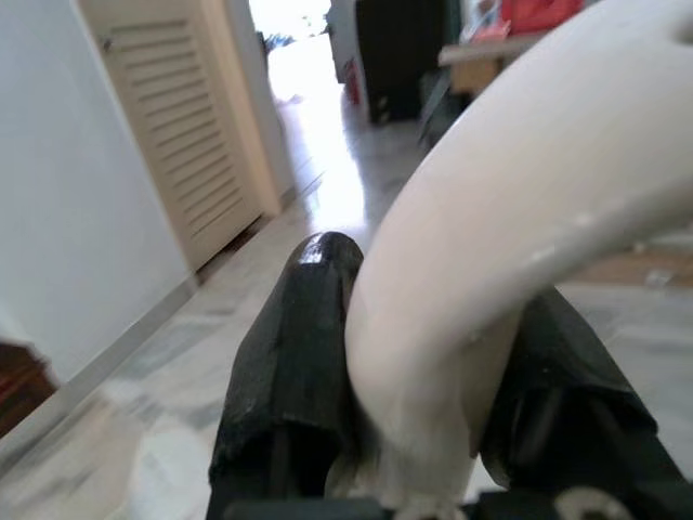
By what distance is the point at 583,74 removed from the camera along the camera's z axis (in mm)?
63

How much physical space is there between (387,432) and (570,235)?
37 millimetres

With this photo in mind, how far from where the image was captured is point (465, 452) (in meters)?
0.07

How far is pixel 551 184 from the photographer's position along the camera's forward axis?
61mm

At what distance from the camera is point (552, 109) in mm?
64

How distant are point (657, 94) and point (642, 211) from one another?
0.049 ft

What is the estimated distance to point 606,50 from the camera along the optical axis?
0.06 meters

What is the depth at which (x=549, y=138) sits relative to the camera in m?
0.06

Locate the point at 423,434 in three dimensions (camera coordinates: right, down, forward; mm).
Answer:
(10, 25, 61)

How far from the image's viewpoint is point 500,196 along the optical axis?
66 millimetres

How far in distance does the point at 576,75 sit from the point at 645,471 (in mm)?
59

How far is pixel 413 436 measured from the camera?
2.41 inches

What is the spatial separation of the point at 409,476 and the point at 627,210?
47 millimetres

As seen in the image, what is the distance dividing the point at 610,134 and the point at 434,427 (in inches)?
1.79

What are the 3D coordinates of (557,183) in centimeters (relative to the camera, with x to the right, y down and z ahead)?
(2.9, -1.0, 6.1)

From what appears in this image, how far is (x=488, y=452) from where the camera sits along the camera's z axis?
0.07 m

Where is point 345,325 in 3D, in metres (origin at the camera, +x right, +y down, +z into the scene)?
(0.000, 0.010, 0.065)
